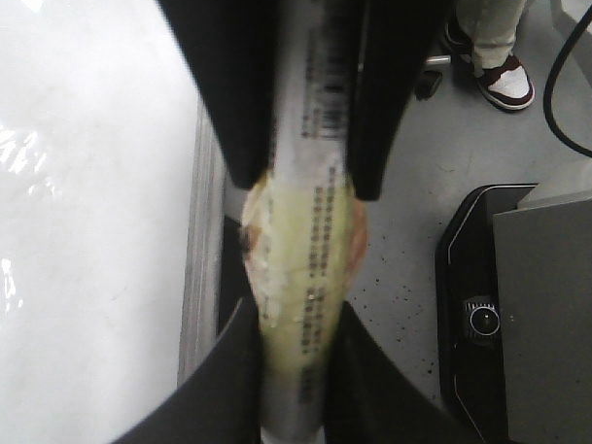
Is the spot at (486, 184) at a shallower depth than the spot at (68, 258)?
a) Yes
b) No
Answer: b
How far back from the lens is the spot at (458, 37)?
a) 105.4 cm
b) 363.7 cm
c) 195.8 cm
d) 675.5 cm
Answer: a
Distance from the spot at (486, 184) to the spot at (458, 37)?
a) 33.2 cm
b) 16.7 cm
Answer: a
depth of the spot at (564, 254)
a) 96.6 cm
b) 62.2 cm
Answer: b
